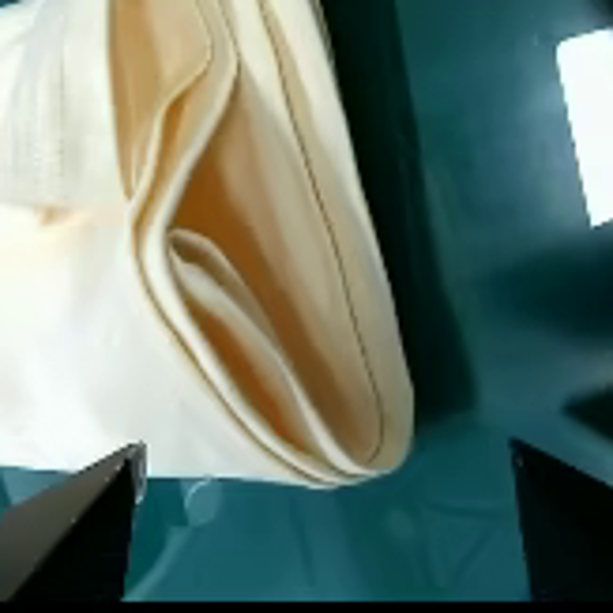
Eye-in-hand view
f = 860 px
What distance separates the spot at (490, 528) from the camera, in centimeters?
Approximately 19.1 centimeters.
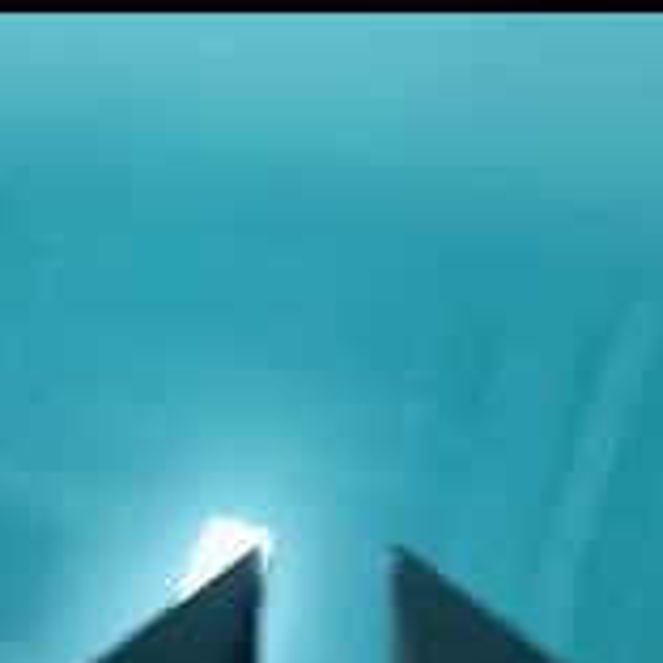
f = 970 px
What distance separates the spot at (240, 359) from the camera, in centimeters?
Approximately 45.4 centimeters.
